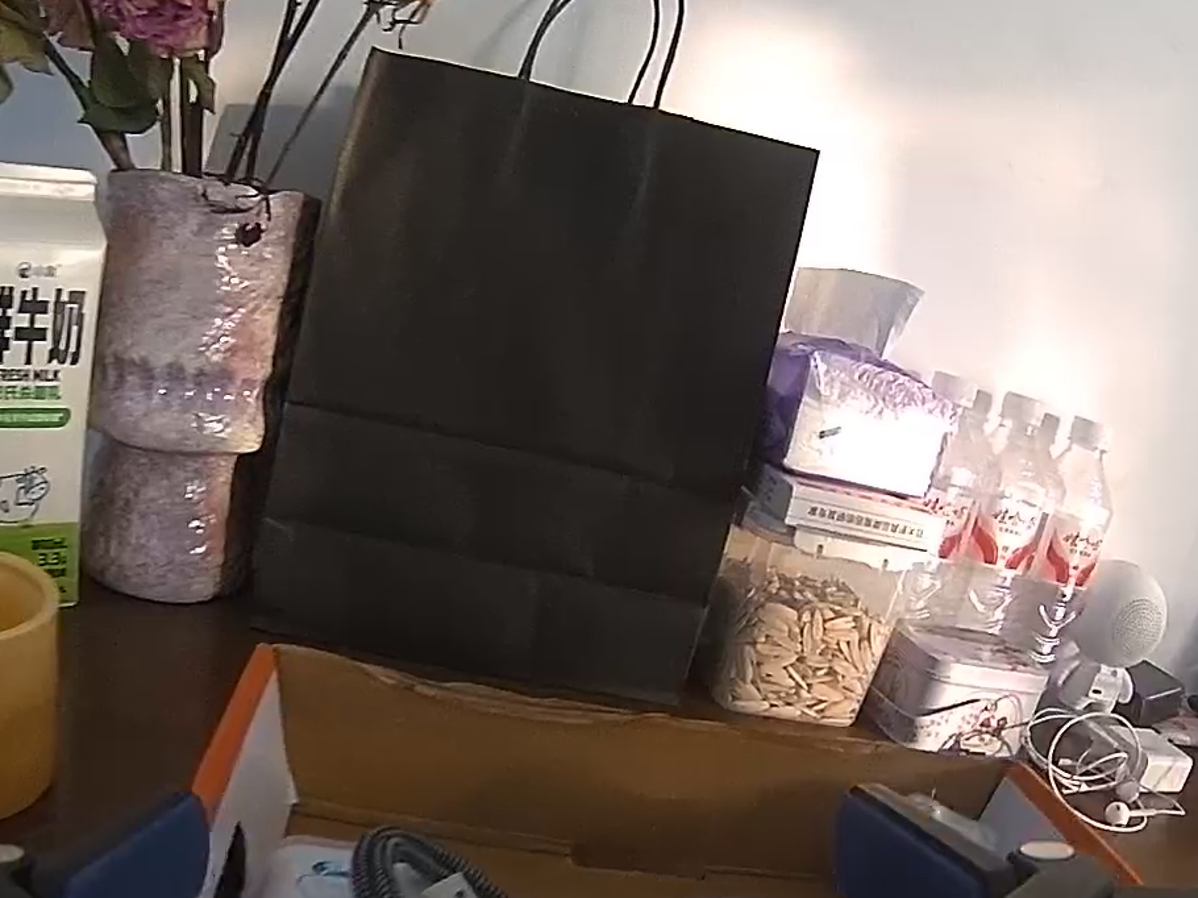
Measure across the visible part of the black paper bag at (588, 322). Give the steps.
True size ≈ 25.0 cm
Endpoints: (312, 260), (768, 363)
Size in pixels = √((768 - 312)² + (363 - 260)²) = 467 px
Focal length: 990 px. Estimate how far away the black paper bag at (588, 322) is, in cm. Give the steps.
Depth = focal length × true size / size in pixels = 990 × 25.0 / 467 = 53.0 cm
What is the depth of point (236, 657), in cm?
50.3
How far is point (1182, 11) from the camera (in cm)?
56.4
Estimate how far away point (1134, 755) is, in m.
0.568
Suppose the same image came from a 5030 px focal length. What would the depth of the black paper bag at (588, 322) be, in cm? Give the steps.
Depth = focal length × true size / size in pixels = 5030 × 25.0 / 467 = 269.3 cm
